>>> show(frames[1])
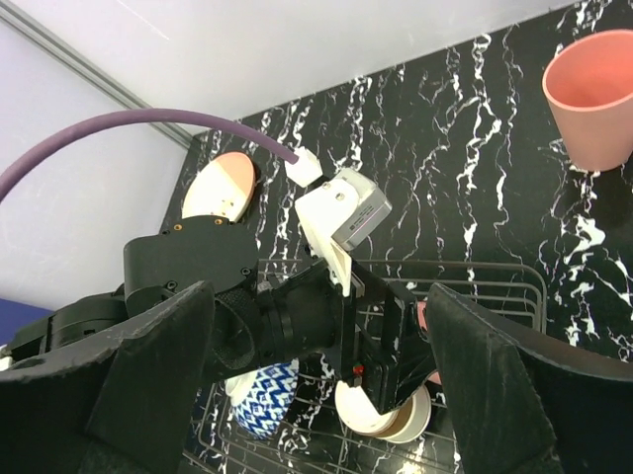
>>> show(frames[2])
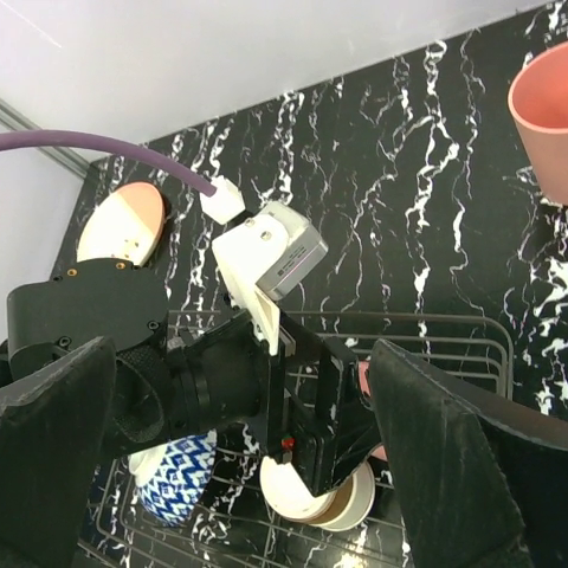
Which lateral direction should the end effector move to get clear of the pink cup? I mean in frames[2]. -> left
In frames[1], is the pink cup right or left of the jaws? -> right
